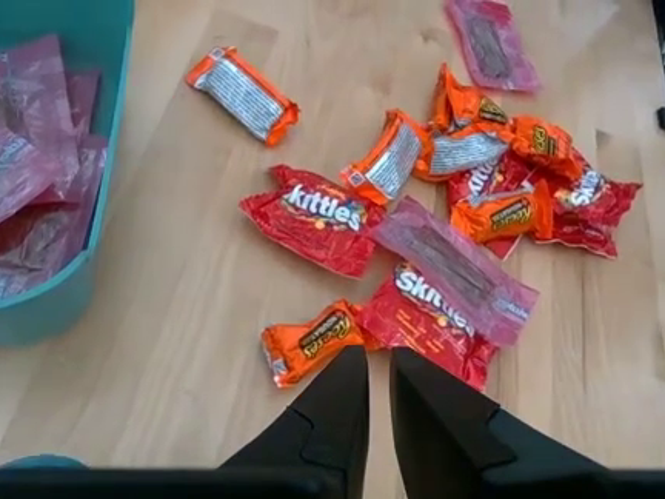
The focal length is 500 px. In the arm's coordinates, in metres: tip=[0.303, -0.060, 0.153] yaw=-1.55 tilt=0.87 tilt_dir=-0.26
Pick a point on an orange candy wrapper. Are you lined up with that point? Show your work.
Orange candy wrapper: at (307, 345)
Where the gripper would land if lowered vertically: (263, 462)
Gap right in the image ≈ 0.015 m
Gap up in the image ≈ 0.055 m
Image right, in the arm's axes = (cos(yaw), sin(yaw)) = (cos(-1.55), sin(-1.55)) = (0.021, -1.000)
Image up, in the arm's axes = (-sin(yaw), cos(yaw)) = (1.000, 0.021)
Move = gap right × image right + gap up × image up = 0.015 × (0.021, -1.000) + 0.055 × (1.000, 0.021) = (0.055, -0.014) m
Target = tip + move = (0.303, -0.060) + (0.055, -0.014) = (0.358, -0.074) m
Length of the move = √(0.055² + (-0.014)²) = 0.057 m
Lined up (within 0.02 m)? 0.057 ≥ 0.02, so no
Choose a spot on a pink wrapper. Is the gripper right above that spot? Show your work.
Pink wrapper: at (484, 293)
Where the gripper would land if lowered vertically: (263, 462)
Gap right in the image ≈ 0.130 m
Gap up in the image ≈ 0.103 m
Image right, in the arm's axes = (cos(yaw), sin(yaw)) = (cos(-1.55), sin(-1.55)) = (0.021, -1.000)
Image up, in the arm's axes = (-sin(yaw), cos(yaw)) = (1.000, 0.021)
Move = gap right × image right + gap up × image up = 0.130 × (0.021, -1.000) + 0.103 × (1.000, 0.021) = (0.106, -0.128) m
Target = tip + move = (0.303, -0.060) + (0.106, -0.128) = (0.409, -0.188) m
Length of the move = √(0.106² + (-0.128)²) = 0.166 m
Lined up (within 0.02 m)? 0.166 ≥ 0.02, so no
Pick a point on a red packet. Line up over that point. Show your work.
Red packet: at (408, 318)
Where the gripper would land if lowered vertically: (263, 462)
Gap right in the image ≈ 0.075 m
Gap up in the image ≈ 0.078 m
Image right, in the arm's axes = (cos(yaw), sin(yaw)) = (cos(-1.55), sin(-1.55)) = (0.021, -1.000)
Image up, in the arm's axes = (-sin(yaw), cos(yaw)) = (1.000, 0.021)
Move = gap right × image right + gap up × image up = 0.075 × (0.021, -1.000) + 0.078 × (1.000, 0.021) = (0.080, -0.073) m
Target = tip + move = (0.303, -0.060) + (0.080, -0.073) = (0.383, -0.133) m
Length of the move = √(0.080² + (-0.073)²) = 0.108 m
Lined up already (within 0.02 m)? 0.108 ≥ 0.02, so no
